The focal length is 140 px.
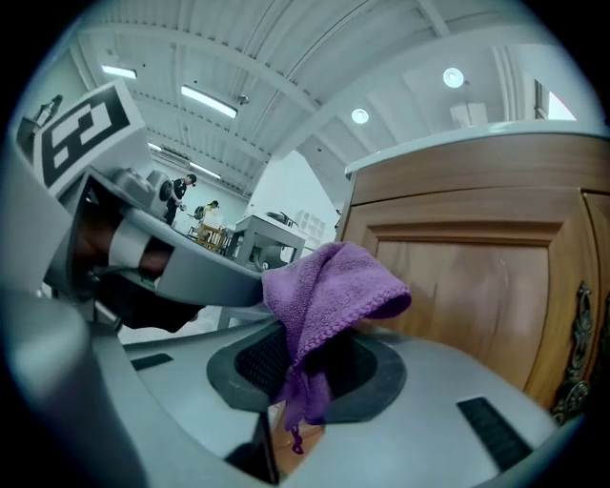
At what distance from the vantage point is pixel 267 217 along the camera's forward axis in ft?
2.700

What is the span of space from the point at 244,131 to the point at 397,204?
3.778 m

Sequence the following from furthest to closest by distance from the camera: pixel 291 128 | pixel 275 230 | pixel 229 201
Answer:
pixel 229 201 → pixel 291 128 → pixel 275 230

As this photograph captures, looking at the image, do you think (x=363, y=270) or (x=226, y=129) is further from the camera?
(x=226, y=129)

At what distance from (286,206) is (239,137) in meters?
2.090

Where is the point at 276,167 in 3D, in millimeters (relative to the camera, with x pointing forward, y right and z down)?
(3032, -710, -1807)

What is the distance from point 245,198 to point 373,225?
5975 mm

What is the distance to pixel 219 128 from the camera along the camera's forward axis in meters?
2.434

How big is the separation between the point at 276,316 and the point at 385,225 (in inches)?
5.79

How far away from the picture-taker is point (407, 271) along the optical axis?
12.4 cm

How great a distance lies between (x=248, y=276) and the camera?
0.092m

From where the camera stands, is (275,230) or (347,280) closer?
(347,280)

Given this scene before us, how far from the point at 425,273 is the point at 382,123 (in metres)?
5.646

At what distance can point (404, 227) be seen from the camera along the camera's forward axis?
0.446 ft

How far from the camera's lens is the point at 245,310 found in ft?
2.681

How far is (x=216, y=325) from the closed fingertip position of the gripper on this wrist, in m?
1.057

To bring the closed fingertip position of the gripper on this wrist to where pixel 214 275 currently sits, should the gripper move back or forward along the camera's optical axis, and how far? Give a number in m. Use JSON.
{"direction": "back", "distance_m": 0.033}

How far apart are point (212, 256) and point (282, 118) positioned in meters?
3.165

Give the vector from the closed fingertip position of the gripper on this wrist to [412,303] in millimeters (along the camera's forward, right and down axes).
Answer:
(4, 103, 1)

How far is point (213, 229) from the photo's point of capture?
5.661 feet

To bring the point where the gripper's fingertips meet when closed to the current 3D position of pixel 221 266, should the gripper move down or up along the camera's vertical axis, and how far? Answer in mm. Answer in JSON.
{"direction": "up", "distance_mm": 41}

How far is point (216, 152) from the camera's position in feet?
11.104

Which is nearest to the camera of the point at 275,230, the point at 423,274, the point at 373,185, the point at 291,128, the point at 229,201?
the point at 423,274

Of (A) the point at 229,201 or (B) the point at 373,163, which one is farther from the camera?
(A) the point at 229,201

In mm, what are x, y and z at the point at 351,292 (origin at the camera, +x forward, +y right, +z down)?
(80, 26, 27)

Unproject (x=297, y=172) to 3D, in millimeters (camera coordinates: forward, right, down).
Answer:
(4006, -294, -2167)

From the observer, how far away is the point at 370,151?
184.11 inches
